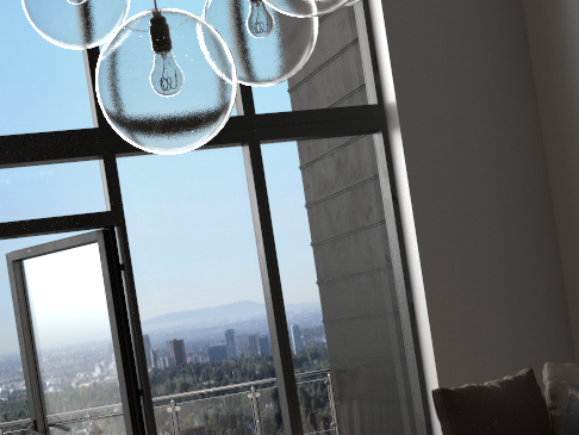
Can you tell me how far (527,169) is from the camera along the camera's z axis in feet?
21.4

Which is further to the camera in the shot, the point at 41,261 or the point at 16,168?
the point at 41,261

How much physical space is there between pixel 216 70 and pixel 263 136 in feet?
14.6

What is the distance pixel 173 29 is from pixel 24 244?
70.3ft

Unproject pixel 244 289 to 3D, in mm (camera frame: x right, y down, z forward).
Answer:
(-262, 419, 6078)

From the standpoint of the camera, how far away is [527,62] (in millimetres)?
6642

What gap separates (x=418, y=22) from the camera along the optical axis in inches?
253

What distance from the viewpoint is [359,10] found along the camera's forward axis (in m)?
6.55

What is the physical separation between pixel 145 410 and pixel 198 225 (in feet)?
3.64

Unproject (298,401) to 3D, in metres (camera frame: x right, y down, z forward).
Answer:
(0.05, 1.06, 5.98)

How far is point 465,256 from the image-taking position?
6304 millimetres

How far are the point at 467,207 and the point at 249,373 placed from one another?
5.40ft

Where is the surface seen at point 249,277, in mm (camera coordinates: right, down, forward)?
(-234, 351, 6098)

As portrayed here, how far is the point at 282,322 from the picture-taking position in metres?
6.02

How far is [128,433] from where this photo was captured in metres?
5.71

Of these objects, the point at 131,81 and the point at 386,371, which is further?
the point at 386,371

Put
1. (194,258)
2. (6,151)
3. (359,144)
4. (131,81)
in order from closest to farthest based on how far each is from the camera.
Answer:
(131,81)
(6,151)
(194,258)
(359,144)

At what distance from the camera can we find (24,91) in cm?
580

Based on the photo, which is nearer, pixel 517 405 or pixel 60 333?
pixel 517 405

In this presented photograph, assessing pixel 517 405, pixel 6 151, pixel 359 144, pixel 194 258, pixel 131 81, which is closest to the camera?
pixel 131 81

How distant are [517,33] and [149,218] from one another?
8.40 ft

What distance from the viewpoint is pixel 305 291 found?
621 centimetres

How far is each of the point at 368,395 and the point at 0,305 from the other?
1724 cm
